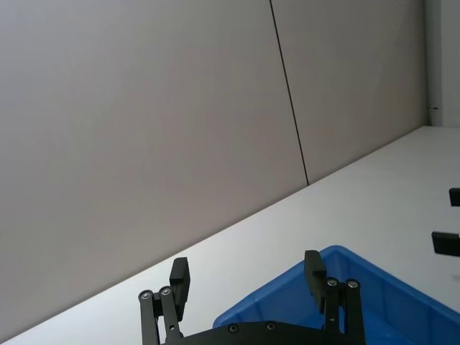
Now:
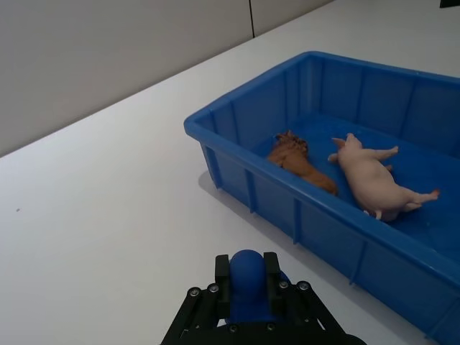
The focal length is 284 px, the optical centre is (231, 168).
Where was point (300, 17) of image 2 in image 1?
[355, 164]
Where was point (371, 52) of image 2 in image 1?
[419, 220]
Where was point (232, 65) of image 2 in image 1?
[283, 220]
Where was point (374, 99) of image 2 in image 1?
[396, 310]
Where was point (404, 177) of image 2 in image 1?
out of view
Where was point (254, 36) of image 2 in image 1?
[308, 183]
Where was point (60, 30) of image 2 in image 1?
[147, 202]
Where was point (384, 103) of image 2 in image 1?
[406, 318]
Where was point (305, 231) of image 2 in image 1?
out of view
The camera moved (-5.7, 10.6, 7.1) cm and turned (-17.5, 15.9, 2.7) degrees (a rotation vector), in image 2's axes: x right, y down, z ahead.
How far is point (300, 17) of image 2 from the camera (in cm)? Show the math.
Match in image 1: (355, 164)
Lens distortion: small
Corrected for the turn = (355, 164) rotated by (17.5, -15.9, -2.7) degrees = (271, 73)
Parallax in y = 73 - 17 = 56 px
Pixels from centre = 73 - 168 = -95 px
Depth = (focal length · move down - pixels from centre · move ahead) / parallax = (284 · 10.6 - (-95) · 7.1) / 56 = (3010.4 - (-674.5)) / 56 = 3684.9 / 56 = 65.8 cm
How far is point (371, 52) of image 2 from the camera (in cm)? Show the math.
Match in image 1: (419, 220)
Lens distortion: small
Corrected for the turn = (419, 220) rotated by (17.5, -15.9, -2.7) degrees = (320, 125)
Parallax in y = 125 - 52 = 73 px
Pixels from centre = 125 - 168 = -43 px
Depth = (focal length · move down - pixels from centre · move ahead) / parallax = (284 · 10.6 - (-43) · 7.1) / 73 = (3010.4 - (-305.3)) / 73 = 3315.7 / 73 = 45.4 cm
